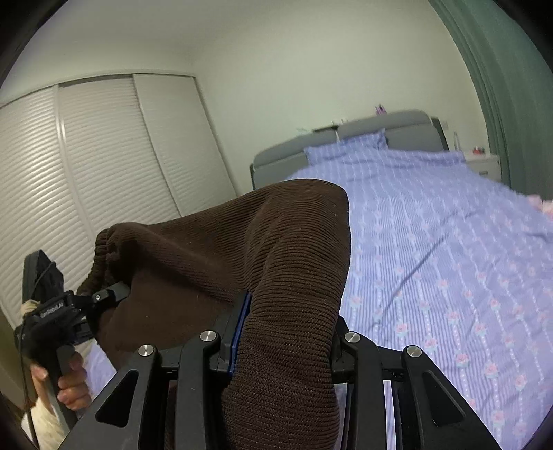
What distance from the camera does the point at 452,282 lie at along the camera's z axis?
31.1cm

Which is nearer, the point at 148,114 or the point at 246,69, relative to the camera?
the point at 148,114

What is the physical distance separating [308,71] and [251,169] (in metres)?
1.20

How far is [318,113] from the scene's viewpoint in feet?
5.86

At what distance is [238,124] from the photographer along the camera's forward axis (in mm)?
2132

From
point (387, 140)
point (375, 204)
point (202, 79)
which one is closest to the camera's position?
point (375, 204)

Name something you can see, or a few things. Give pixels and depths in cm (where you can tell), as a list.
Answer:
- brown pants [270,263]
- grey headboard [360,126]: 152.8 cm
- lilac rose-striped cover [449,242]: 40.2 cm

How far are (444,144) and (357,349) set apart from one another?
1.95m

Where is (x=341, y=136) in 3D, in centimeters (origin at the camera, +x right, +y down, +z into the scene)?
(54.4, -87.4, 163.2)

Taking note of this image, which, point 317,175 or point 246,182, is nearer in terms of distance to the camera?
point 317,175

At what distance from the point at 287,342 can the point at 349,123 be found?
1969 mm

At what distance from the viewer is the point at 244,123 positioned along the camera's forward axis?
2.10 metres

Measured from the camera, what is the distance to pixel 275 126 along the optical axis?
2001mm

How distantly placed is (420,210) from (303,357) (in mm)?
685

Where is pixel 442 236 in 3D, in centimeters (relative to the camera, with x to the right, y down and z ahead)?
(42.2, -0.4, 43.1)

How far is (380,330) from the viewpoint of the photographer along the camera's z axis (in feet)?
1.01

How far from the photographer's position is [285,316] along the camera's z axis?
0.261 feet

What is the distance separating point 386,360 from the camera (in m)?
0.07
